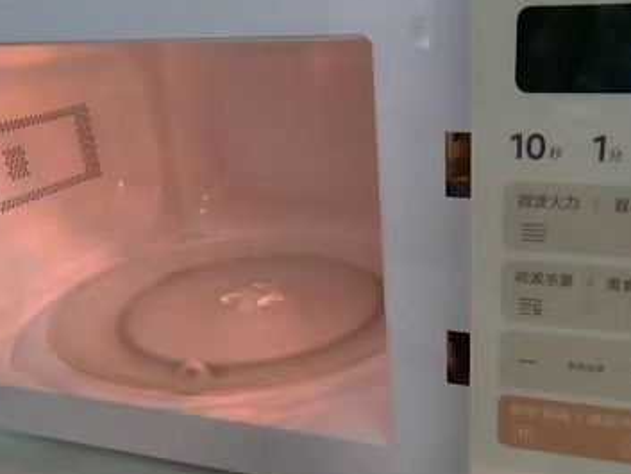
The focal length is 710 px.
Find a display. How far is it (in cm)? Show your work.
Position in the image: (572, 47)
Opposite edges: (614, 4), (614, 92)
Apparent span = 92 - 4 = 88 px
True span ≈ 2.3 cm
Distance = focal length · true span / apparent span = 710 · 2.3 / 88 = 18.6 cm
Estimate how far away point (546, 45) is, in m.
0.204
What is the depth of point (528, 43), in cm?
20.6
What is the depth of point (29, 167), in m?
0.424
